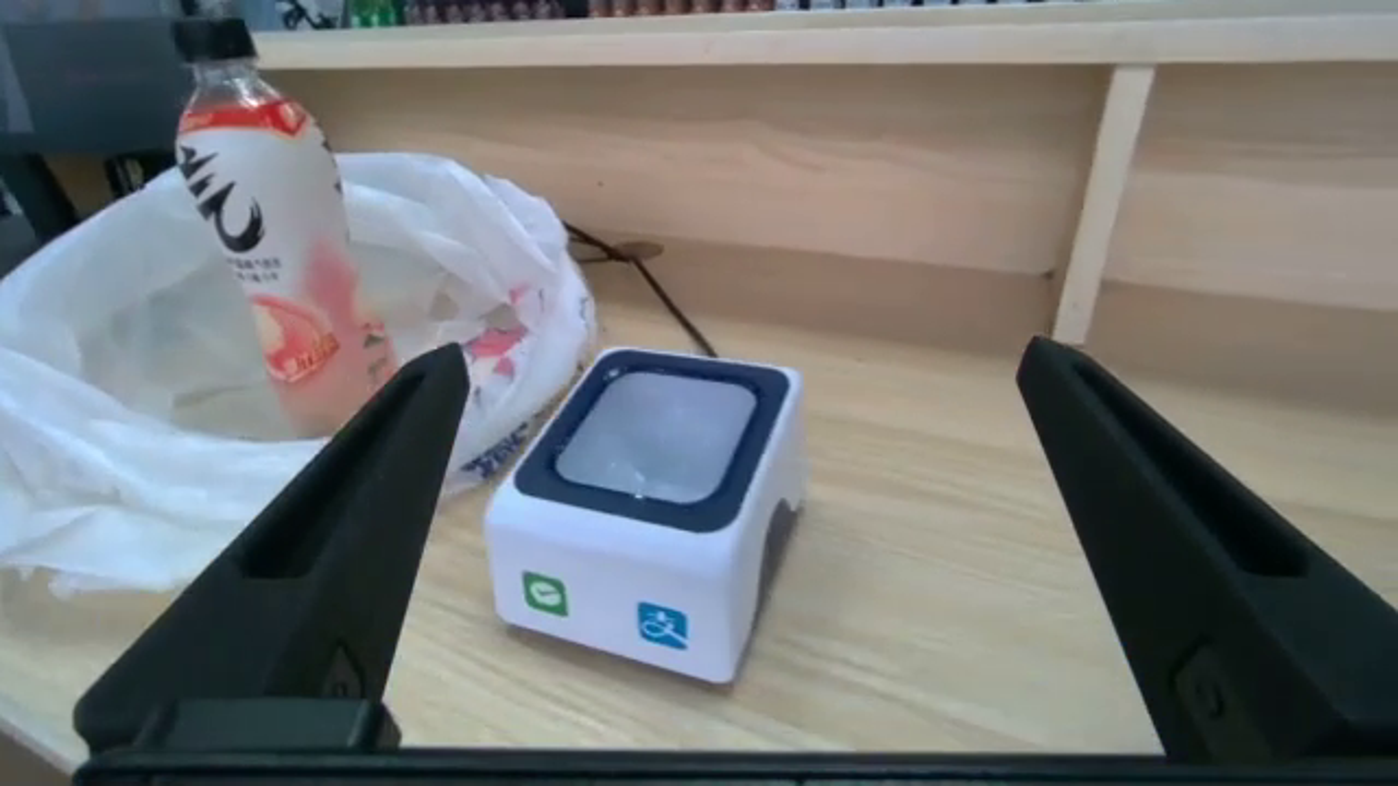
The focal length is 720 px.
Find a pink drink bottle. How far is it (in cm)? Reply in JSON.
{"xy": [271, 241], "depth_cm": 33.8}
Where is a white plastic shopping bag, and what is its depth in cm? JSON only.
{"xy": [132, 457], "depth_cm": 32.7}
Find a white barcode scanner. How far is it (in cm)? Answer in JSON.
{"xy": [647, 514], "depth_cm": 24.1}
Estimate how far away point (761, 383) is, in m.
0.29
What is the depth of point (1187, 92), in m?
0.41
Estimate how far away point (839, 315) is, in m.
0.48
